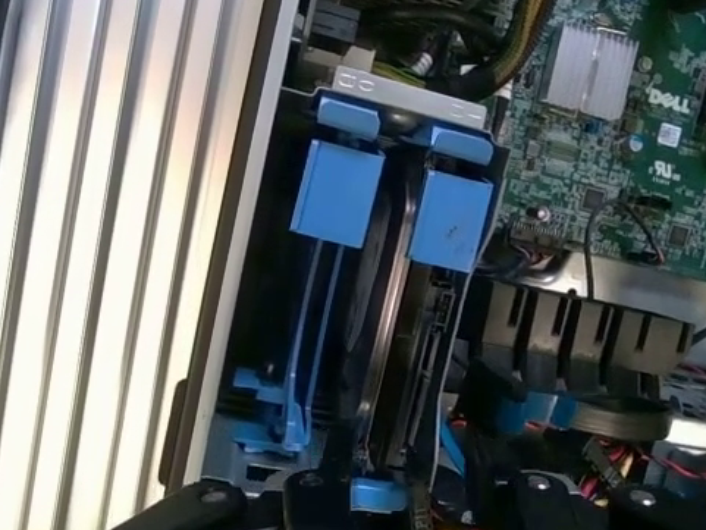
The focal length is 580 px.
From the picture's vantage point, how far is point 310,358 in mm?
204

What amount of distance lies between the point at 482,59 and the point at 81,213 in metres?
0.217

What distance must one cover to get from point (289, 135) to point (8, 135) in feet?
0.683

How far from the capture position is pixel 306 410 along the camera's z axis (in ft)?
0.663

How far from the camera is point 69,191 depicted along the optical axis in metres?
0.304

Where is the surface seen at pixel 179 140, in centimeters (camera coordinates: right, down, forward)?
(-9.2, -6.6, 30.9)

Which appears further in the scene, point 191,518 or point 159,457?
point 159,457

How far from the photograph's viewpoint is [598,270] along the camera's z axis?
334mm

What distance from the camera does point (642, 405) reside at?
0.735ft

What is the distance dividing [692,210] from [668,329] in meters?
0.112

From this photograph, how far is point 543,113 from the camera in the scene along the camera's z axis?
0.306m

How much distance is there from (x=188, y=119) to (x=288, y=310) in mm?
159

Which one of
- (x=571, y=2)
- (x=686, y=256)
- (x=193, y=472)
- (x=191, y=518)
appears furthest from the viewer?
(x=686, y=256)

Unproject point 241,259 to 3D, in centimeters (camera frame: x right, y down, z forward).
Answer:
(-2.8, -0.2, 14.6)

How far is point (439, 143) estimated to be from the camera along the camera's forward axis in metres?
0.159

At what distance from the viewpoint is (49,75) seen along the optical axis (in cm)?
29.5

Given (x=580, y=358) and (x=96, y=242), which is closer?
(x=580, y=358)

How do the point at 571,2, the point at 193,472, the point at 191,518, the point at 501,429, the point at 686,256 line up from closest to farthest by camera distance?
the point at 191,518, the point at 193,472, the point at 501,429, the point at 571,2, the point at 686,256

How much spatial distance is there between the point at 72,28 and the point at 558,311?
0.896 ft

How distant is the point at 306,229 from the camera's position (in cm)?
16.1

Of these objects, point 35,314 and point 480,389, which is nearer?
point 480,389

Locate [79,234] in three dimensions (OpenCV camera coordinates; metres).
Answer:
(-0.144, -0.016, 0.308)

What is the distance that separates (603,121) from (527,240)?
3.06 inches
